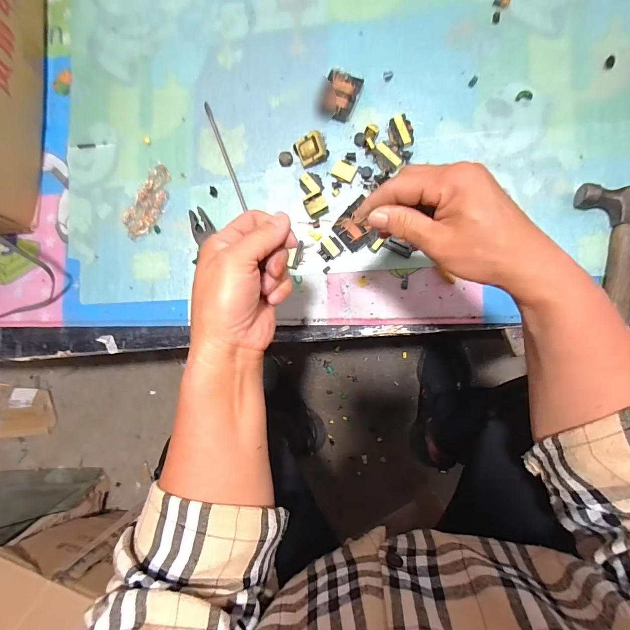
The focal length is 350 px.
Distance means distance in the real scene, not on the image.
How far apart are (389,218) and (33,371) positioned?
0.996 m

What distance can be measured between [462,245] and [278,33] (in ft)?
1.615

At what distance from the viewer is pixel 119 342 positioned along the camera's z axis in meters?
0.533

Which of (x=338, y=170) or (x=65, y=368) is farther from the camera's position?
(x=65, y=368)

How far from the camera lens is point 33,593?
47.8 cm

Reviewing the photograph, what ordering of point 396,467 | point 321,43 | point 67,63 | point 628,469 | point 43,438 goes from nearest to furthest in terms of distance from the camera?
point 628,469, point 321,43, point 67,63, point 396,467, point 43,438

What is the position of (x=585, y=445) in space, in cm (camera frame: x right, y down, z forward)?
(17.4, 8.4, 22.4)

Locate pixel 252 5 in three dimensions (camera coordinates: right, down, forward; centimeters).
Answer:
(-9.5, -46.5, 52.1)

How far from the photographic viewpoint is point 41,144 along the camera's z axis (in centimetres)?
55.4

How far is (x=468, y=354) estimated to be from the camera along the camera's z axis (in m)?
0.694

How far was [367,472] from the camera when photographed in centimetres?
74.1

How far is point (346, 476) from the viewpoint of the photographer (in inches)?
29.33

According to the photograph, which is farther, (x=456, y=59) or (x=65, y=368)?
(x=65, y=368)

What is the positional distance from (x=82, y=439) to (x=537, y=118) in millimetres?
1096

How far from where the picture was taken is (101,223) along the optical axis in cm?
53.9

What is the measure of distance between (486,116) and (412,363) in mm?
469

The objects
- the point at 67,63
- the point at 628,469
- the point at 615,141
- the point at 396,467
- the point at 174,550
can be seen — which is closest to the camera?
the point at 628,469

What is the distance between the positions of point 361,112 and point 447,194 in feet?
1.091

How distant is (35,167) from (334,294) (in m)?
0.515

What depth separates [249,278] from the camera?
0.237 m

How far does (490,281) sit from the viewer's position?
23.3 cm

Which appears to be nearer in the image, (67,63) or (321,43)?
(321,43)

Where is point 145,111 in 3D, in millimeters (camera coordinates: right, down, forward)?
(-263, -317, 540)
